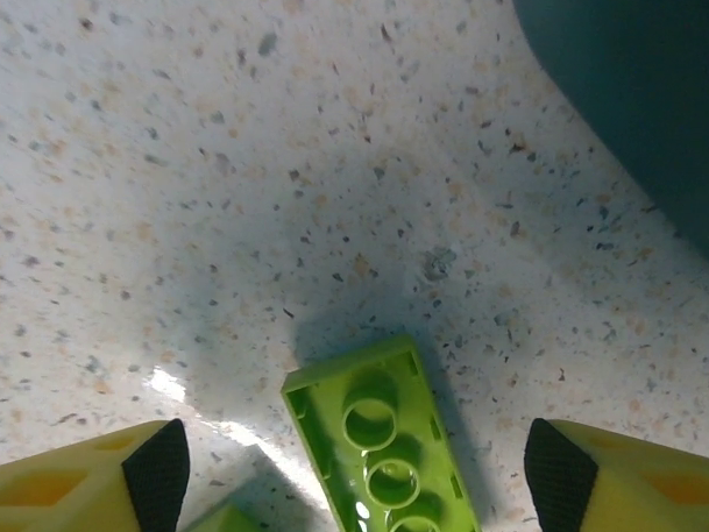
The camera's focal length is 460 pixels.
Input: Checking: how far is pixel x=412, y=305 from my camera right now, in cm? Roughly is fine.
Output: Roughly 11 centimetres.
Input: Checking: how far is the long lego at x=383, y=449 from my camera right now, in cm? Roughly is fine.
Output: Roughly 11 centimetres.
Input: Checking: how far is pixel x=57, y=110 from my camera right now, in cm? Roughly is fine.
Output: Roughly 10 centimetres.
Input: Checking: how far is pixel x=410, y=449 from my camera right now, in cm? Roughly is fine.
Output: Roughly 11 centimetres.
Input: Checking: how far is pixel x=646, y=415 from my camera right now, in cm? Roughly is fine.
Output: Roughly 12 centimetres.
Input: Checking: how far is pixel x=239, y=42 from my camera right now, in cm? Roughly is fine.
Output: Roughly 10 centimetres.
